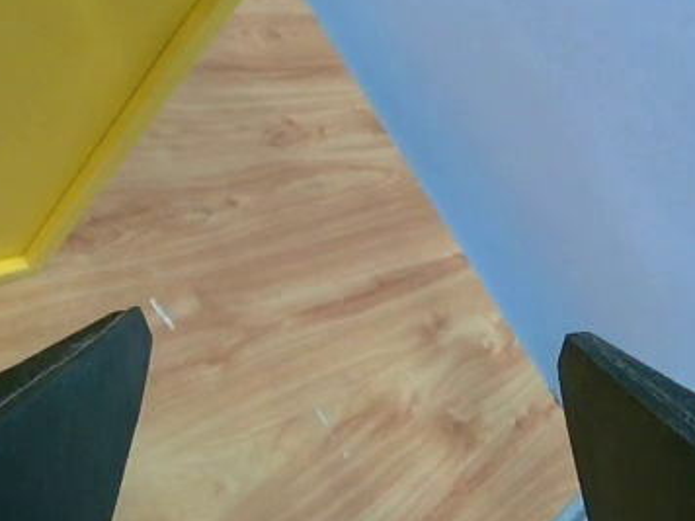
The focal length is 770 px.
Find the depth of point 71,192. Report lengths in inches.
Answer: 16.9in
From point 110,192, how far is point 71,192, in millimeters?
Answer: 134mm
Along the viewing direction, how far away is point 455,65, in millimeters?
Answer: 851mm
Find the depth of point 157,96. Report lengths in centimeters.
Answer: 37.3cm
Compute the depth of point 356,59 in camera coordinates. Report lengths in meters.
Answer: 0.930m
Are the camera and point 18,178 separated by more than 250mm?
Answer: yes
